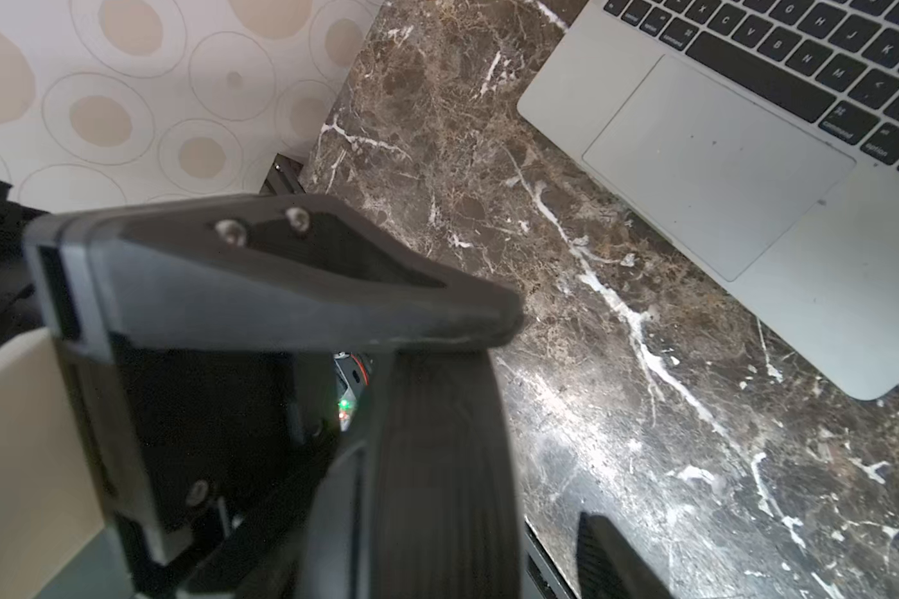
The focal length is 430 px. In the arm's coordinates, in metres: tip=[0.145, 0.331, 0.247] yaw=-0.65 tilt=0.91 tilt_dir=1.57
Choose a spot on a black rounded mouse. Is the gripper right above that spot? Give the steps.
Black rounded mouse: at (435, 480)
Spot straight below the gripper: (677, 448)
Offset right in the picture ≈ 0.019 m (measured in the arm's xy plane; from this camera angle, the point appears left of the landing spot)
Offset up in the picture ≈ 0.017 m (measured in the arm's xy plane; from this camera angle, the point appears below the landing spot)
Picture right, in the arm's axes = (cos(yaw), sin(yaw)) = (cos(-0.65), sin(-0.65)) = (0.796, -0.605)
Picture up, in the arm's axes = (-sin(yaw), cos(yaw)) = (0.605, 0.796)
Move = offset right × picture right + offset up × picture up = 0.019 × (0.796, -0.605) + 0.017 × (0.605, 0.796) = (0.025, 0.002) m
New position = tip + move = (0.145, 0.331) + (0.025, 0.002) = (0.170, 0.333) m
Length of the move = √(0.025² + 0.002²) = 0.025 m
Lined up (within 0.02 m)? 0.025 ≥ 0.02, so no
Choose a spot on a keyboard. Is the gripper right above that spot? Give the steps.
Keyboard: at (835, 11)
Spot straight below the gripper: (677, 448)
Offset right in the picture ≈ 0.108 m
Offset up in the picture ≈ 0.230 m
Picture right, in the arm's axes = (cos(yaw), sin(yaw)) = (cos(-0.65), sin(-0.65)) = (0.796, -0.605)
Picture up, in the arm's axes = (-sin(yaw), cos(yaw)) = (0.605, 0.796)
Move = offset right × picture right + offset up × picture up = 0.108 × (0.796, -0.605) + 0.230 × (0.605, 0.796) = (0.225, 0.118) m
New position = tip + move = (0.145, 0.331) + (0.225, 0.118) = (0.370, 0.449) m
Length of the move = √(0.225² + 0.118²) = 0.254 m
Lined up (within 0.02 m)? 0.254 ≥ 0.02, so no
